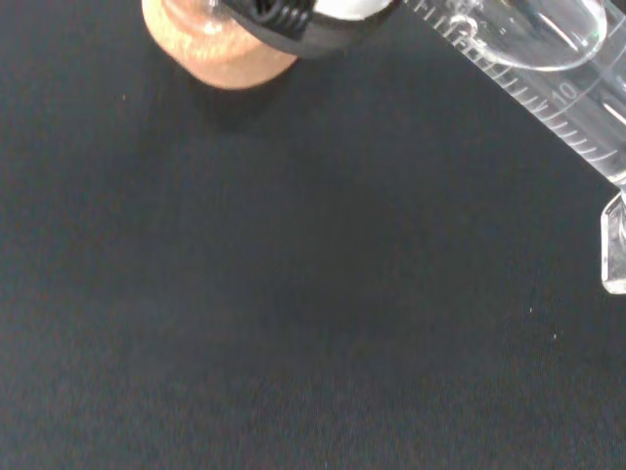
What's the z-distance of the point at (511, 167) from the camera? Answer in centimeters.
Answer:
24.8 cm
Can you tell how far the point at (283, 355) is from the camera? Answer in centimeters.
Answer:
26.3 cm
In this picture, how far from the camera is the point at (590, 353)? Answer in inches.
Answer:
9.0 in
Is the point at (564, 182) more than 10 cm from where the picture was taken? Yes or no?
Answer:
yes
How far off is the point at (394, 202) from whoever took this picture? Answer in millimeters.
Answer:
260 mm
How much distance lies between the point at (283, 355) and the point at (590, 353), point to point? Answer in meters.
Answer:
0.123 m
